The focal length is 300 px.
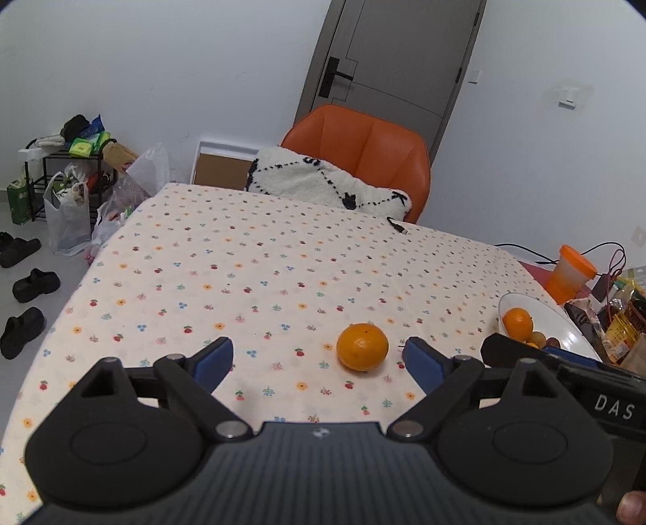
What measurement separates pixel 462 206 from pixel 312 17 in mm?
1292

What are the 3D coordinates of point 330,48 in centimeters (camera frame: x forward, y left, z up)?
(126.3, -5.0, 115.9)

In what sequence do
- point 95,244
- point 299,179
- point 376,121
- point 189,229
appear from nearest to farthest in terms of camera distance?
point 189,229 → point 299,179 → point 376,121 → point 95,244

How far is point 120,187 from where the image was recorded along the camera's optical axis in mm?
1307

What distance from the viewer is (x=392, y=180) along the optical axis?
898 mm

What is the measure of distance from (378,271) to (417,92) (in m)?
1.580

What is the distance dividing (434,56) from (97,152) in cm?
194.4

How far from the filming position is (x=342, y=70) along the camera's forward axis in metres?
1.346

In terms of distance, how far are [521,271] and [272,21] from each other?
1.567m

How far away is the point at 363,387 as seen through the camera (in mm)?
217

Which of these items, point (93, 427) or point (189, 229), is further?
point (189, 229)

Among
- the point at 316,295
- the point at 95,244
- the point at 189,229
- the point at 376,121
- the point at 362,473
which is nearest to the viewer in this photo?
the point at 362,473

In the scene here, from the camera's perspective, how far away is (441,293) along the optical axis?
367mm

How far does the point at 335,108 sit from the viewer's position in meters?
0.892

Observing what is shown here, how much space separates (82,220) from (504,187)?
204.6 centimetres

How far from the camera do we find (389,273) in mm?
370

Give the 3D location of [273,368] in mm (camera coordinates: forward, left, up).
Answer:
(210, 35, -72)

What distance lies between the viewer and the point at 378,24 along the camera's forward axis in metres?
1.200

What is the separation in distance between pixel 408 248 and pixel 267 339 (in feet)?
0.978

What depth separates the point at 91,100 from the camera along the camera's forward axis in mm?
1132

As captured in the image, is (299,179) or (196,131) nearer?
(299,179)

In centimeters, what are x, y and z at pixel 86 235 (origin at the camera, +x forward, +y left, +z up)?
(120.7, 122.4, 17.7)

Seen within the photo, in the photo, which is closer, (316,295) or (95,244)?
(316,295)
